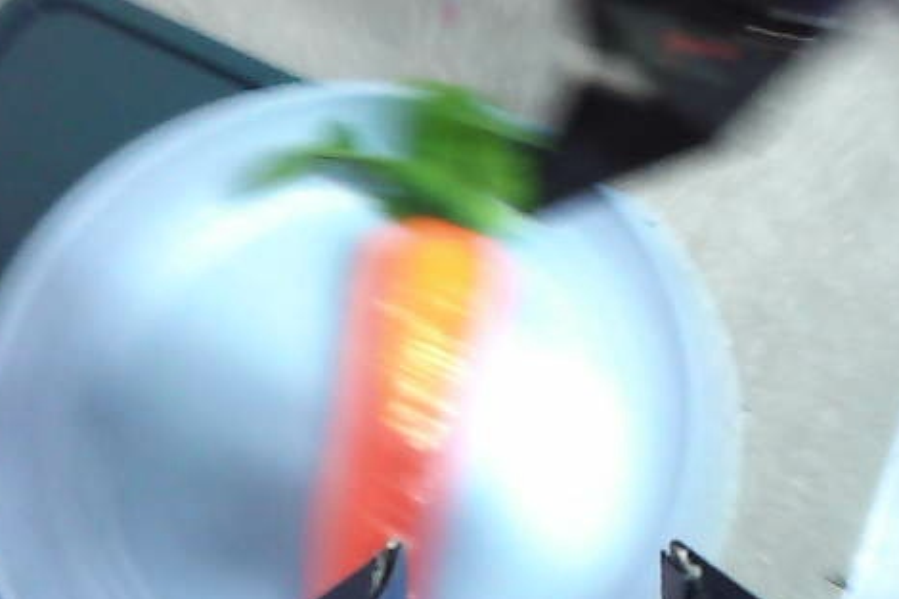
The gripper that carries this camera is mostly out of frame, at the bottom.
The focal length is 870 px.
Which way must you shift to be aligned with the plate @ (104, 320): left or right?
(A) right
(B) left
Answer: B
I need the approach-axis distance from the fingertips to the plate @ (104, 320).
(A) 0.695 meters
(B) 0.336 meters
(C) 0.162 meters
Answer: C
